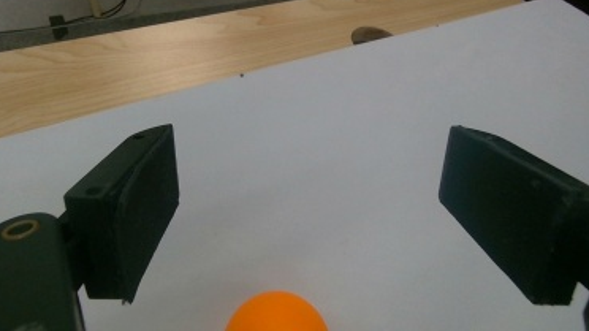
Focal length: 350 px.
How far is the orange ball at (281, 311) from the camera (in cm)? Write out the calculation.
True span ≈ 2.9 cm
Edges: (236, 311), (317, 311)
Span in pixels = 317 − 236 = 81 px
Depth = focal length × true span ÷ span in pixels = 350 × 2.9 ÷ 81 = 12.5 cm
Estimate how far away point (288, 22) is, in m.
0.324
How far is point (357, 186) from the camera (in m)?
0.196
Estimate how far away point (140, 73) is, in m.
0.257
